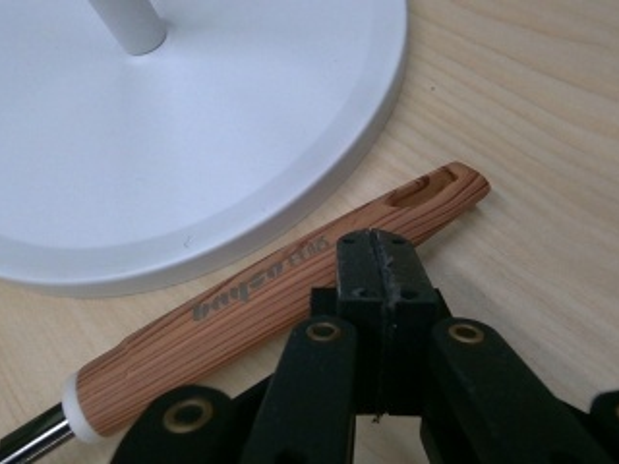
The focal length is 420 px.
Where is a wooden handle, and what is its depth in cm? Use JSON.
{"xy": [256, 304], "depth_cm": 9.3}
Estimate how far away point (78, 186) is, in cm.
14.3
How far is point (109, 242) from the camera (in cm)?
13.1
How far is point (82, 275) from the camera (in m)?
0.13
